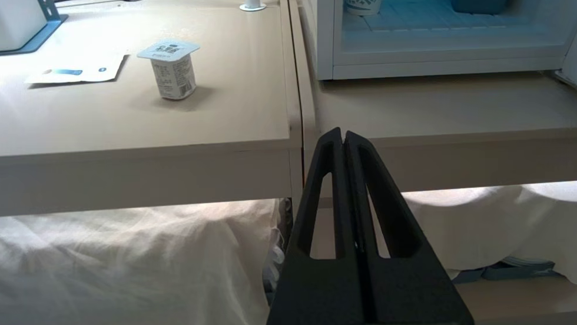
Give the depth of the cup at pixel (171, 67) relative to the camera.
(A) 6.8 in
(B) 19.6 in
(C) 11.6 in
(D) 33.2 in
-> (B) 19.6 in
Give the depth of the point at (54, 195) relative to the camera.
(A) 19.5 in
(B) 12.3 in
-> (A) 19.5 in
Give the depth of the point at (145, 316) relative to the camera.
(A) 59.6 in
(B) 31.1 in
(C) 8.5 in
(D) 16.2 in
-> (B) 31.1 in
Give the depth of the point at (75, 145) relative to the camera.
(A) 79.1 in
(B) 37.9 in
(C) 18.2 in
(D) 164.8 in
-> (C) 18.2 in
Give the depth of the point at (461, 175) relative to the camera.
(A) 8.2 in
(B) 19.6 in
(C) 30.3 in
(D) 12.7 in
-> (B) 19.6 in
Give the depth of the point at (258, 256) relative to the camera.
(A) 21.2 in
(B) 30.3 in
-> (B) 30.3 in
